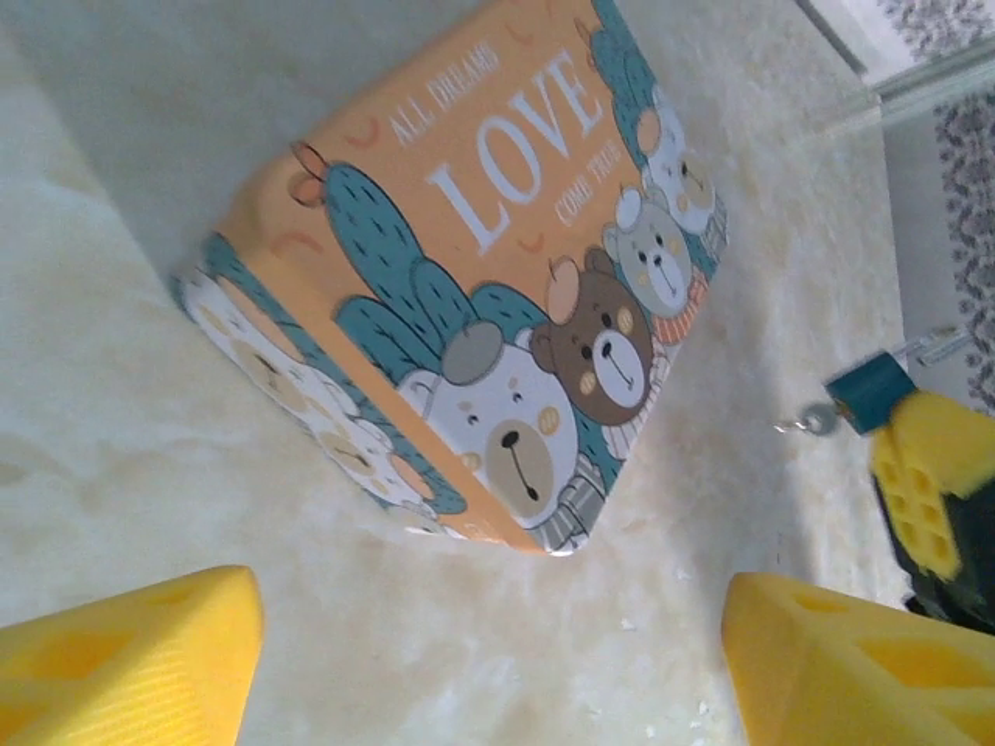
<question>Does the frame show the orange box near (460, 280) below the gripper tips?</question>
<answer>no</answer>
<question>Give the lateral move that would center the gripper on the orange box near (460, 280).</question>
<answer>0.8 centimeters to the left</answer>
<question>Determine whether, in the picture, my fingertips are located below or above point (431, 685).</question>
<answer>above</answer>
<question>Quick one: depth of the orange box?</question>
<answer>15.8 centimeters</answer>
